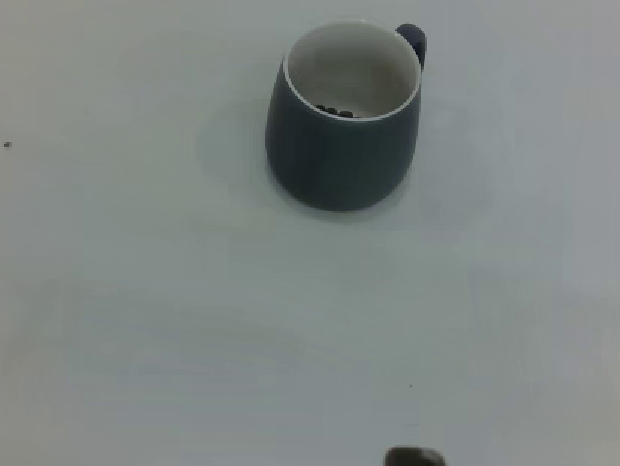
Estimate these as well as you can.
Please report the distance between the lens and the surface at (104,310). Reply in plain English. 51.7 centimeters or so.
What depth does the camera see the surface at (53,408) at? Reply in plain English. 48.2 centimeters or so.
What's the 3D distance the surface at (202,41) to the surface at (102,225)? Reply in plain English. Approximately 16.5 centimeters.
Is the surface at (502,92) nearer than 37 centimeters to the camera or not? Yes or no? No
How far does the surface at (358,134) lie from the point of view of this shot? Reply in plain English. That's 51.1 centimeters.
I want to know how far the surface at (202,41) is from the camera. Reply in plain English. Its depth is about 63.8 centimeters.
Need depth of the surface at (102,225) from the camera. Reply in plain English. 54.9 centimeters from the camera.
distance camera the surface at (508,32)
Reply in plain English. I'd estimate 66.4 centimeters.
